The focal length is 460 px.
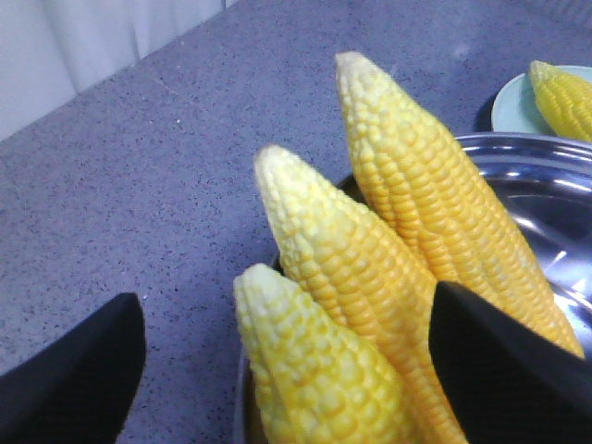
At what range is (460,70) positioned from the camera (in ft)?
1.596

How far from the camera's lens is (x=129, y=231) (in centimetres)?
34.5

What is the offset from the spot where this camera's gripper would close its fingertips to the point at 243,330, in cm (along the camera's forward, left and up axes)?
(0.6, 1.1, -0.5)

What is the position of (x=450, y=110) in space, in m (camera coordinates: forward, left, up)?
(0.443, -0.161, 0.089)

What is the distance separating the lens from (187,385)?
28.0 centimetres

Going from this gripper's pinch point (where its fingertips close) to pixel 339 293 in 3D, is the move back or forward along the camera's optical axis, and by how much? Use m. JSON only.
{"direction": "forward", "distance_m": 0.032}

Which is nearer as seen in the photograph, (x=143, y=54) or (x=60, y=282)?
(x=60, y=282)

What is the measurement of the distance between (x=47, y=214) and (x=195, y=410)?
0.189 meters

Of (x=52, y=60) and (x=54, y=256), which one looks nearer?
(x=54, y=256)

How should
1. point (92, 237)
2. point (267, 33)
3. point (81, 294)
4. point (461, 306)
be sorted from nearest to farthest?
point (461, 306)
point (81, 294)
point (92, 237)
point (267, 33)

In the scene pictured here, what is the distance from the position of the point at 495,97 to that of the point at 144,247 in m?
0.360

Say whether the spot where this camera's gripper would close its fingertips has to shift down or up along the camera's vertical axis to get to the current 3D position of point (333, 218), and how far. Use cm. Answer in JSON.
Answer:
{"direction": "up", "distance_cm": 2.5}

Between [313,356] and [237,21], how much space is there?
485 mm

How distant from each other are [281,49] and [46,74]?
9.17 inches

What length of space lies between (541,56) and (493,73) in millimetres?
73

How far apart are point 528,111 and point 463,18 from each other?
195 mm

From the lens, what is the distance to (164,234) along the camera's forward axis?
0.344 m

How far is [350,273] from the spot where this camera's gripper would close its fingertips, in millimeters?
38

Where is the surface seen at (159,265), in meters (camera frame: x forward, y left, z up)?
(0.328, 0.088, -0.045)

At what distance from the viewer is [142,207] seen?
0.359 metres

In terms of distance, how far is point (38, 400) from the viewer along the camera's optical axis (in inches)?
2.85

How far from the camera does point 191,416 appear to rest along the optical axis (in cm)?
26.9

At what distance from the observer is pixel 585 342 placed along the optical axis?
0.806 ft

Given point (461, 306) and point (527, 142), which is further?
point (527, 142)

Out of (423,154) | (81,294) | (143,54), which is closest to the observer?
(423,154)

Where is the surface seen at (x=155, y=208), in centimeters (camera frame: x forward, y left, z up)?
(35.8, 9.9, -0.5)

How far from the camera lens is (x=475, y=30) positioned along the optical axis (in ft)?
1.766
